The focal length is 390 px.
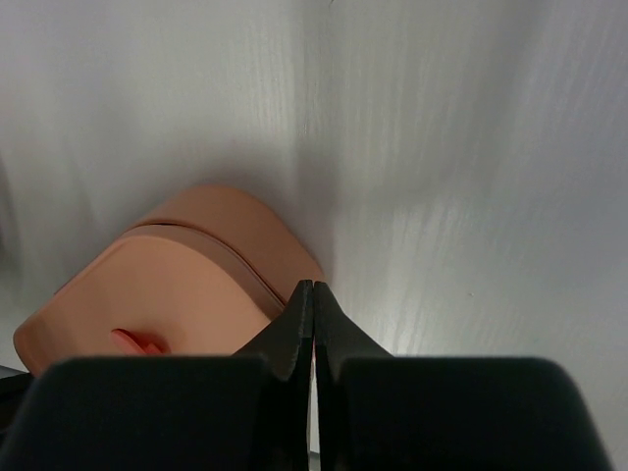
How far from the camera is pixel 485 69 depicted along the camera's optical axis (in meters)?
0.13

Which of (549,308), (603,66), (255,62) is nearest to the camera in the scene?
(603,66)

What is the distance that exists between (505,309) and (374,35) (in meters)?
0.13

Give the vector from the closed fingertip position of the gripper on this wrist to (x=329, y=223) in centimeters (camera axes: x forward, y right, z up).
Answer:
(2.9, 0.7, 2.7)

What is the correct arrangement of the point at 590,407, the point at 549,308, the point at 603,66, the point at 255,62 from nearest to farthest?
the point at 603,66 < the point at 255,62 < the point at 549,308 < the point at 590,407

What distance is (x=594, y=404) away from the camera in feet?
0.64

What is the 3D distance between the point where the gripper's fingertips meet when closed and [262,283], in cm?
2.0

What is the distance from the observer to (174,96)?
16.5 centimetres

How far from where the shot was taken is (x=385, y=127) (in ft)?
0.49

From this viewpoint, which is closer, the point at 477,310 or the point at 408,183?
the point at 408,183

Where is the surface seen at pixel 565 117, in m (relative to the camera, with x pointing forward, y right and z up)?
(0.131, 0.086, 0.042)

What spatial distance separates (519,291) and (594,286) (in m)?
0.03

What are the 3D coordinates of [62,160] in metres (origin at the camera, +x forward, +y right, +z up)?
(0.200, -0.135, 0.042)

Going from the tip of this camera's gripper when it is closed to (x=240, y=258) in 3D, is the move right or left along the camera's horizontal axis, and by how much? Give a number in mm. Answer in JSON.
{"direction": "left", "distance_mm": 28}

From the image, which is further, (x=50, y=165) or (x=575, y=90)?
(x=50, y=165)

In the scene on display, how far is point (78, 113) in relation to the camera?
0.18 meters

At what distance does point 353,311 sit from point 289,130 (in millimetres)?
98

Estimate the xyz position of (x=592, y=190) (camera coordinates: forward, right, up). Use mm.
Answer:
(141, 102, 18)

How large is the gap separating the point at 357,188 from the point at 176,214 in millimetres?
75

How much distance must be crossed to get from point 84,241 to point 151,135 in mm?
94

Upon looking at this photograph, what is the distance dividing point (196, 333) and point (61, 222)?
12.5 cm

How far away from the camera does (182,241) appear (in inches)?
5.65

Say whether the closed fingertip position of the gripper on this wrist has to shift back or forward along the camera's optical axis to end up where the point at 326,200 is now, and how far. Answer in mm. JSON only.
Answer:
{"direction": "forward", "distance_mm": 23}

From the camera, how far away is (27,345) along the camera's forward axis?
21.9 centimetres

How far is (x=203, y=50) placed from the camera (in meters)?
0.15

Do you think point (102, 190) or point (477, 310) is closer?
point (477, 310)

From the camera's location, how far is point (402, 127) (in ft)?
0.48
